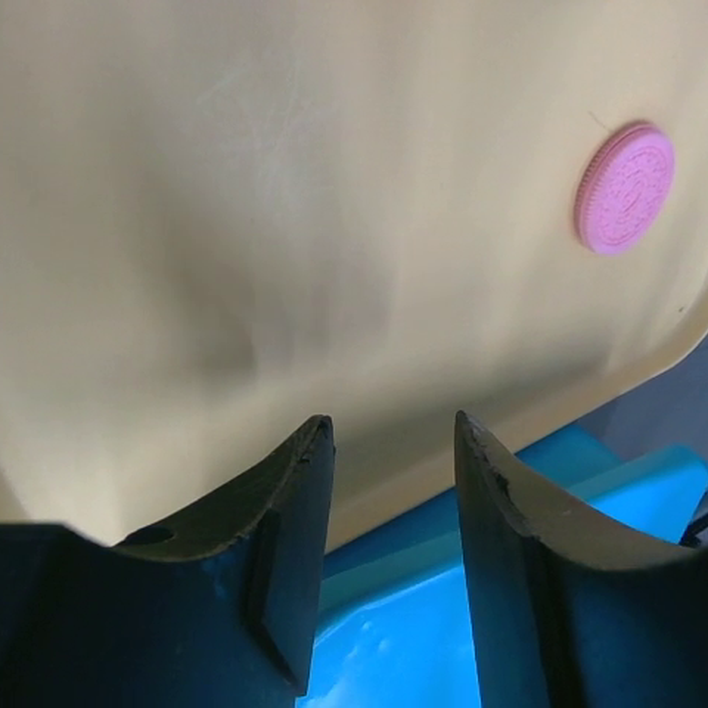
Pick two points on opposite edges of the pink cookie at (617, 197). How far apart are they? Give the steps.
Actual size ~ 4.5 cm
Edges: (588, 246), (660, 128)
Size in pixels = sqrt((660 - 588)**2 + (246 - 128)**2) = 138 px
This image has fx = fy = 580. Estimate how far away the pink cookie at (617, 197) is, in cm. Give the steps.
Depth = focal length * actual size / size in pixels = 580 * 4.5 / 138 = 18.9 cm
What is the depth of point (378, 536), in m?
0.214
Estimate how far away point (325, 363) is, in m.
0.171
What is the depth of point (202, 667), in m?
0.060
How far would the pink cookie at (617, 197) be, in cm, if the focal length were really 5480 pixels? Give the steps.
Depth = focal length * actual size / size in pixels = 5480 * 4.5 / 138 = 178.7 cm
